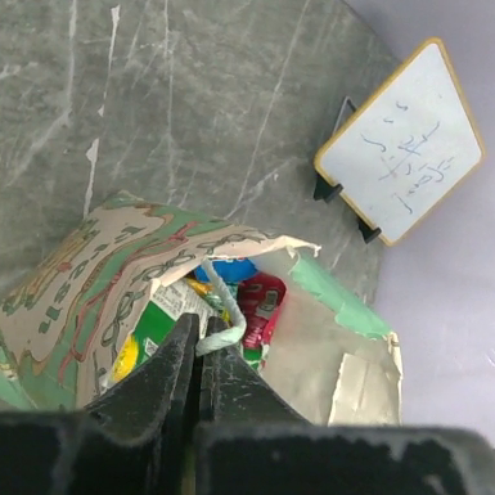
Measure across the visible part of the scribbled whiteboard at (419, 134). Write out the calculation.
Real span ≈ 20.9 cm
Edge pixels: (350, 204), (461, 93)
Span in the image = √((461 − 350)² + (204 − 93)²) = 157 px
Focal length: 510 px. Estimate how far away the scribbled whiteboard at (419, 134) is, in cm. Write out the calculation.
Depth = focal length × real span ÷ span in the image = 510 × 20.9 ÷ 157 = 67.9 cm
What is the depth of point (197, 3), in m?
0.498
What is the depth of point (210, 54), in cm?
52.1
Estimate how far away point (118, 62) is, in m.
0.443
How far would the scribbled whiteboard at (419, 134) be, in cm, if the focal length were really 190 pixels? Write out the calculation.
Depth = focal length × real span ÷ span in the image = 190 × 20.9 ÷ 157 = 25.3 cm
